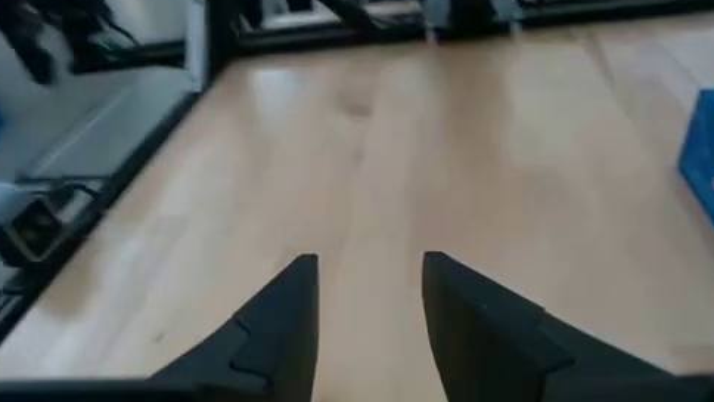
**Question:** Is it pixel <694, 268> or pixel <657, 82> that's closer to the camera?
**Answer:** Pixel <694, 268>, it seems.

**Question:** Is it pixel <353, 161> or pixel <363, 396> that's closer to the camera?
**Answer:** Pixel <363, 396>, it seems.

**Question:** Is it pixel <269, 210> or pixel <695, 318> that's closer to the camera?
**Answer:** Pixel <695, 318>, it seems.

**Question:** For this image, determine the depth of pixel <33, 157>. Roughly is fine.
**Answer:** Approximately 241 centimetres.

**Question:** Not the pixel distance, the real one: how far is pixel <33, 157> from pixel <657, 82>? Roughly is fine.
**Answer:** 279 centimetres

